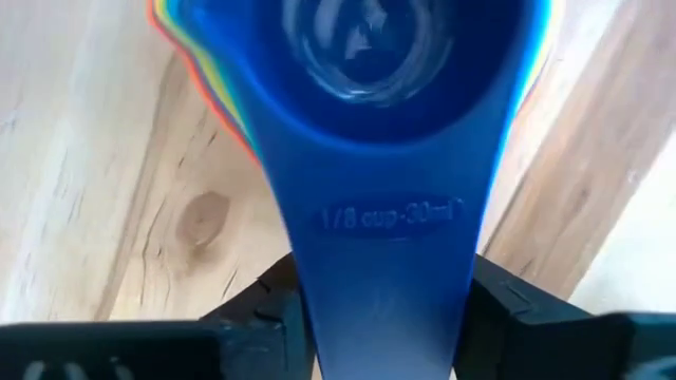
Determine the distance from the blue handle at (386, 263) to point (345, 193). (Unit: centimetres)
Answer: 1.7 cm
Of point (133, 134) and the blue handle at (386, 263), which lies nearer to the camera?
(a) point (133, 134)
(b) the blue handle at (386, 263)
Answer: (b) the blue handle at (386, 263)
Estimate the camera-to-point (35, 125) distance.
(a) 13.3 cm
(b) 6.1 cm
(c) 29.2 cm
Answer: (a) 13.3 cm
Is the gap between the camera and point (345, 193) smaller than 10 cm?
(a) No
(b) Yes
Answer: (b) Yes
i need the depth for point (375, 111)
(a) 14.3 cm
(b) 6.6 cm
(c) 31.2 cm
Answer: (b) 6.6 cm
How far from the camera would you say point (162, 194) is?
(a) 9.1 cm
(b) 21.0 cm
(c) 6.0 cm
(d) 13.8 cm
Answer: (d) 13.8 cm
